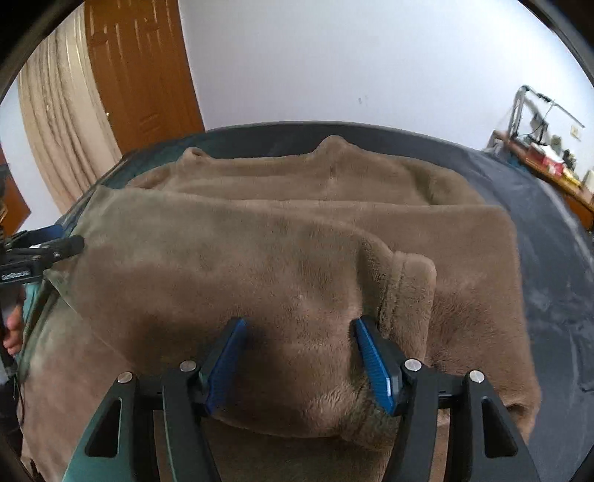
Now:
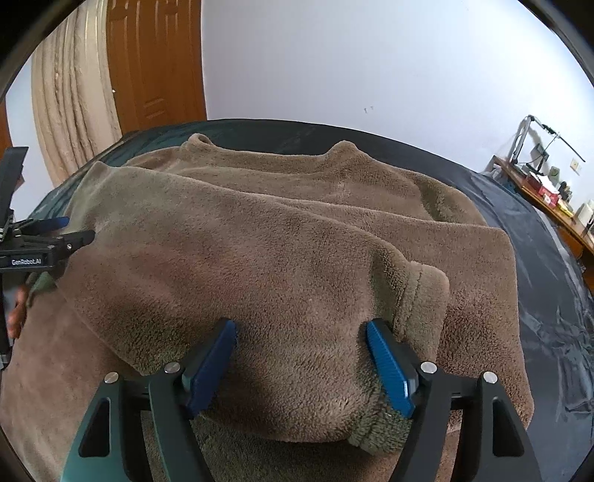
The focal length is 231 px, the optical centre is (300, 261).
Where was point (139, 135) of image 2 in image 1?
[138, 155]
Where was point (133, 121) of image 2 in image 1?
[131, 140]
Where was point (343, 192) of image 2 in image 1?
[334, 188]
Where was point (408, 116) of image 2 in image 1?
[402, 101]
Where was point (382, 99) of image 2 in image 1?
[373, 87]
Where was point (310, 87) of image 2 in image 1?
[301, 84]
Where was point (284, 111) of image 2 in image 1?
[278, 111]
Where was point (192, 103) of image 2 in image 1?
[187, 115]
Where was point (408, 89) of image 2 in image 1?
[398, 74]
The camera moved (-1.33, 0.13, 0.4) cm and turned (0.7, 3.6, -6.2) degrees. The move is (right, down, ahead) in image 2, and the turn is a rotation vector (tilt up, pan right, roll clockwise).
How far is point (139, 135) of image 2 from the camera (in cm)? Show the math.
Same point in image 1: (138, 155)
Lens distortion: too large to triangulate
Depth by eye: about 37.0 cm
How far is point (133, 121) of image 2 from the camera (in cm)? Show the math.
Same point in image 1: (131, 140)
Lens distortion: too large to triangulate
Depth by eye: about 94.3 cm
